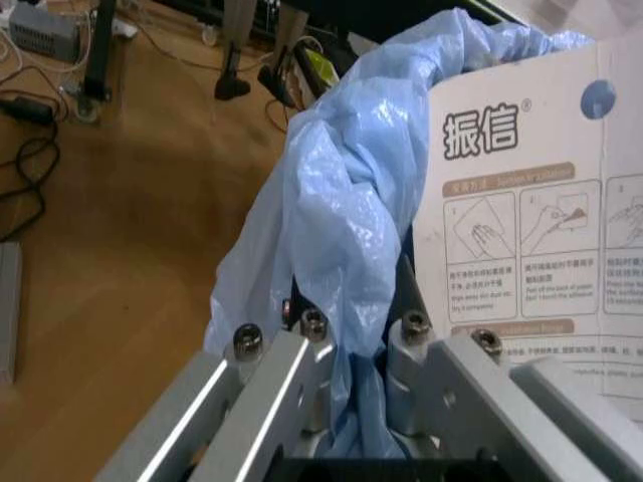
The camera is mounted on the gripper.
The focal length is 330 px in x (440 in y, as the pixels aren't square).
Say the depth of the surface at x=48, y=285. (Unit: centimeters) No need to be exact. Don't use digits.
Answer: seventy-six centimetres
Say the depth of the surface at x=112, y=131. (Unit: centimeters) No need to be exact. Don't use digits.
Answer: one hundred eleven centimetres
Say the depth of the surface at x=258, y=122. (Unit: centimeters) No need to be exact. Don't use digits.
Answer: one hundred fifty-two centimetres
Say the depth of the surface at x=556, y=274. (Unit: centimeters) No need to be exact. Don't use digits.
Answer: ten centimetres
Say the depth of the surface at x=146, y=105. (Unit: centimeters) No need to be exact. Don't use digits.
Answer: one hundred twenty-five centimetres
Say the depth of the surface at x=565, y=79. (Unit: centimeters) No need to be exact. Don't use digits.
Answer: ten centimetres
